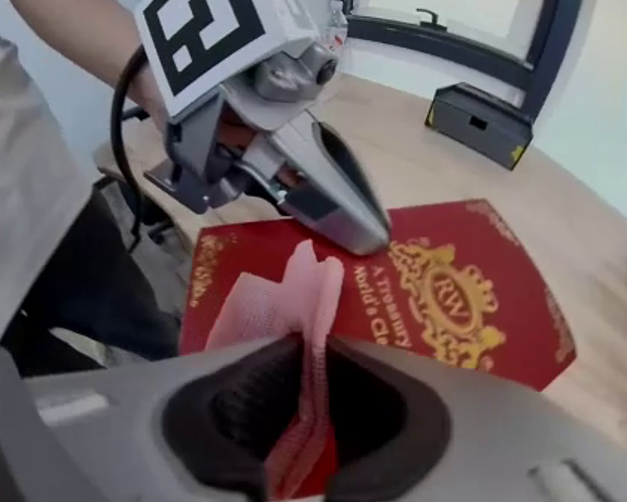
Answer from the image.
[request] Which sits further from the lens, pixel (432, 61) or pixel (520, 189)?
[reply] pixel (432, 61)
[request] Please tell me the depth of pixel (240, 94) as seen from the camera. (in millimeters) No need to be exact.
[reply] 75
[request] For this image, determine the depth of pixel (188, 106). (in millimeters) No need to be exact.
[reply] 74
[request] How far is pixel (188, 106) located from pixel (432, 61)? (in millimeters) No need to be exact.
[reply] 1075
[request] Find how much deeper pixel (493, 125) is than pixel (371, 194) in this image. (in millimeters) No need to be exact.
[reply] 155
[request] Please tell me the depth of pixel (504, 131) as seen from the camera. (in millimeters) No need to be exact.
[reply] 296
[request] Using depth, how far is pixel (520, 189) from pixel (493, 125)? (in millimeters) No need to be exact.
[reply] 127
[request] Distance, pixel (504, 131) to pixel (240, 94)? (in millimeters) No need to be exact.
[reply] 459
